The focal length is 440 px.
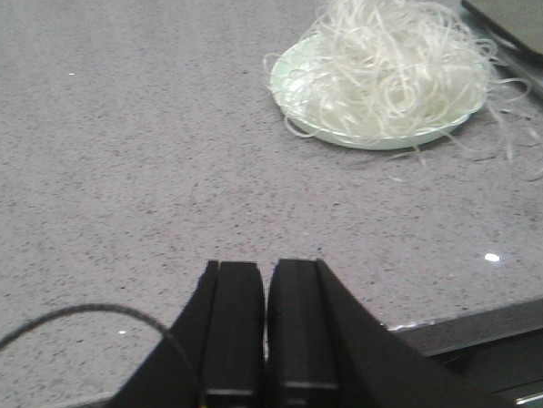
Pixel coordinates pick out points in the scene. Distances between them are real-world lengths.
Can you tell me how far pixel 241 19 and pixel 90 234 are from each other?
1.186 feet

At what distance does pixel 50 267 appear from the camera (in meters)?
0.311

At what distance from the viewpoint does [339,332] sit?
8.0cm

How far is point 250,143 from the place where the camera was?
38.9 cm

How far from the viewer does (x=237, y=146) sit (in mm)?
387

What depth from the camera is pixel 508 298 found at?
0.877 feet

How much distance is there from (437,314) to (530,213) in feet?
0.353

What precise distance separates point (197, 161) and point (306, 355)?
0.308 metres

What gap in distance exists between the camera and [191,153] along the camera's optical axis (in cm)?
38.4

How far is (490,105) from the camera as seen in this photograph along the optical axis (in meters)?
0.391

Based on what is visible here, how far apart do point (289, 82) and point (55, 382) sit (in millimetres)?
302

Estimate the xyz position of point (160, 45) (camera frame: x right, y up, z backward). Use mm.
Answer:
(-134, 190, -532)

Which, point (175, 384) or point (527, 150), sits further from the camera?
point (527, 150)

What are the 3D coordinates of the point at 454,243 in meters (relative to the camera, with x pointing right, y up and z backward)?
(0.120, -0.026, -0.297)

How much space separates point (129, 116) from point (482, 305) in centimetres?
34.2

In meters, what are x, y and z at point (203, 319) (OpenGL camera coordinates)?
(-0.013, -0.022, -0.087)

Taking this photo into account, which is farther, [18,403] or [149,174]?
[149,174]

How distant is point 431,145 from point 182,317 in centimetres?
32.3

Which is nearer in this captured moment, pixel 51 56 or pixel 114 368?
pixel 114 368

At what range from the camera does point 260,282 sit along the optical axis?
10.6cm

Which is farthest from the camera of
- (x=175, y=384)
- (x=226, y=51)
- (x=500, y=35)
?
(x=226, y=51)

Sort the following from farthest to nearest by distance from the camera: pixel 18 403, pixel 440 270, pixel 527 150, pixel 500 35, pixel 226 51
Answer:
pixel 226 51
pixel 500 35
pixel 527 150
pixel 440 270
pixel 18 403

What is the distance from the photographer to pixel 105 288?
0.295 metres
